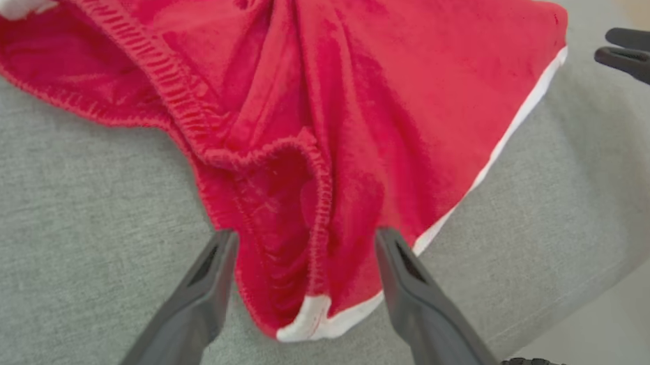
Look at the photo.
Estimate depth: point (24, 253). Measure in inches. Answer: Roughly 4.3 inches from the viewpoint.
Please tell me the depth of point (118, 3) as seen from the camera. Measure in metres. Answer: 0.123 metres.
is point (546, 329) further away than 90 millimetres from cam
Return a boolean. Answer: true
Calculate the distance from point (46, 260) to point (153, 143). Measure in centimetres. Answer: Somewhere around 5.8 centimetres.
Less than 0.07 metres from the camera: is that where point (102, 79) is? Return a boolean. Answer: false
